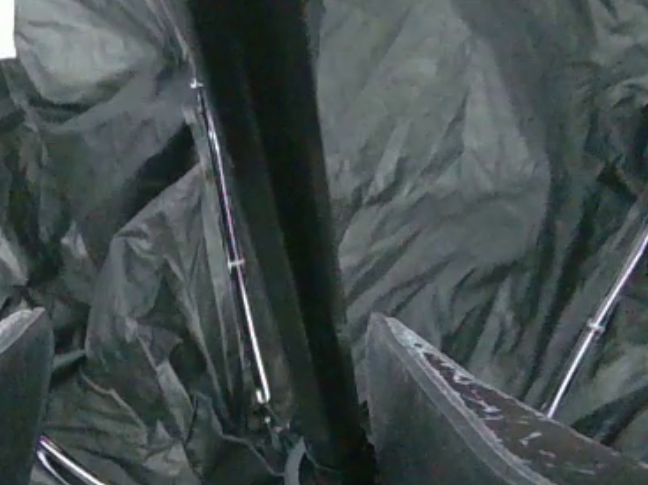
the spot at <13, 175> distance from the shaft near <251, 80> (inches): 13
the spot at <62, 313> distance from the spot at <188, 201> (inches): 3
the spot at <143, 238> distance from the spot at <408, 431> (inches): 9
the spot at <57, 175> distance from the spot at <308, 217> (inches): 12
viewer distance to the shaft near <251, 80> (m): 0.07
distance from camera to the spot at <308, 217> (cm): 8
